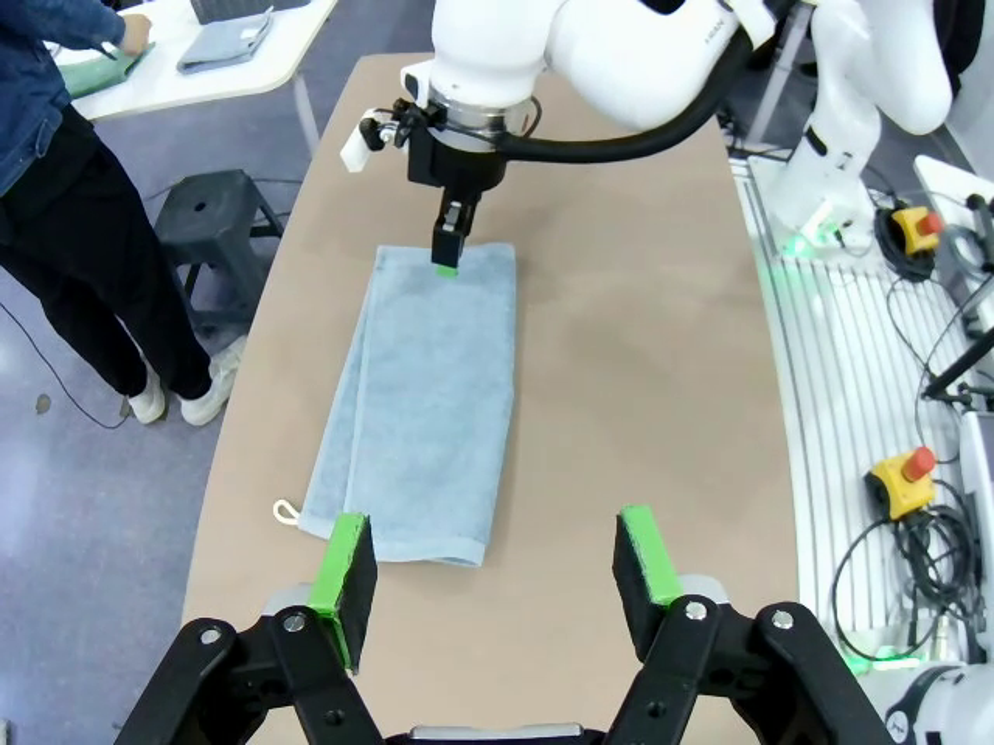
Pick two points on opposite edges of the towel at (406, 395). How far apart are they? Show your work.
Actual span ≈ 18.2 cm
Edges: (339, 383), (512, 415)
Span in pixels = sqrt((512 - 339)^2 + (415 - 383)^2) = 176 px
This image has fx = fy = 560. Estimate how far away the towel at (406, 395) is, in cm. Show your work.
Distance from the camera = focal length * actual span / span in pixels = 560 * 18.2 / 176 = 57.9 cm
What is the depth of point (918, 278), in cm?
82.6
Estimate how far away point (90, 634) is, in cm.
120.7
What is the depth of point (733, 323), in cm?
61.2
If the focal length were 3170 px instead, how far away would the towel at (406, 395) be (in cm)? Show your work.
Distance from the camera = focal length * actual span / span in pixels = 3170 * 18.2 / 176 = 327.8 cm
